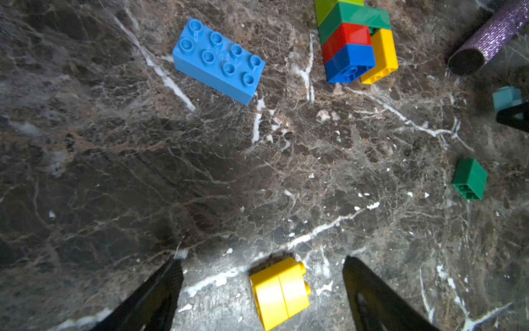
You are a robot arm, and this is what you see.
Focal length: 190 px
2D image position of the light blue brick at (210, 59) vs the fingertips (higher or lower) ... higher
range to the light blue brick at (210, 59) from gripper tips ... 13.3 centimeters
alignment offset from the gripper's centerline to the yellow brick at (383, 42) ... 12.2 centimeters right, 10.3 centimeters up
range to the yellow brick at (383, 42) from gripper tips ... 22.0 centimeters
